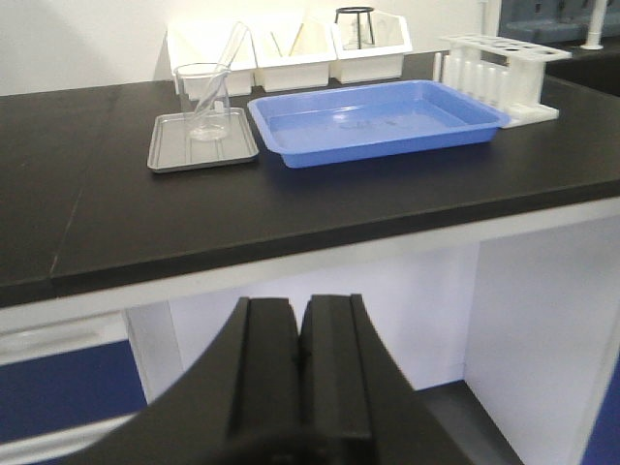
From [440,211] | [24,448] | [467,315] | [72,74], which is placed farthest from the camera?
[467,315]

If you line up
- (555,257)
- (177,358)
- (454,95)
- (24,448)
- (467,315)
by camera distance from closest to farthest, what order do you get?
1. (24,448)
2. (454,95)
3. (555,257)
4. (177,358)
5. (467,315)

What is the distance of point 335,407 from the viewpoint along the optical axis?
0.265 ft

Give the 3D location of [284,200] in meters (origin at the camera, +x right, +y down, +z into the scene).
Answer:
(-0.017, -0.014, 0.543)

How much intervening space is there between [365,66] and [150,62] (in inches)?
19.12

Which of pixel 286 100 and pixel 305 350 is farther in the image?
pixel 286 100

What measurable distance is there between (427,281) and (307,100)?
0.510 m

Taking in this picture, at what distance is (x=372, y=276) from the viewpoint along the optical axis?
1.022 m

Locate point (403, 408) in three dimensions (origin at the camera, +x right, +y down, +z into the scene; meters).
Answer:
(0.017, 0.032, 0.080)

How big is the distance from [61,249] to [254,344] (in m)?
0.436

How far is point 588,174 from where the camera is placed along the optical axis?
55.8 cm

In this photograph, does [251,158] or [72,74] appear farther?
[72,74]

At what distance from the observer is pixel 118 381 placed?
529mm

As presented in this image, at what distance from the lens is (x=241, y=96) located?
3.070ft

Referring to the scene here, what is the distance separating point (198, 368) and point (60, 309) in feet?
1.400

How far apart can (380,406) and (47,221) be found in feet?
1.750

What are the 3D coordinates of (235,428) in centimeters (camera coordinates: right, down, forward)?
(-1.0, 3.3, 7.4)

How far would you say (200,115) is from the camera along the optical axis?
2.309ft

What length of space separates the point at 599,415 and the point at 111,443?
945mm

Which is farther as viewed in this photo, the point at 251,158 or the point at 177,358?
the point at 177,358

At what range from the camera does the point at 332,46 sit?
0.945 meters

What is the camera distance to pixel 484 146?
25.53 inches

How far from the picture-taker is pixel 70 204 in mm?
560
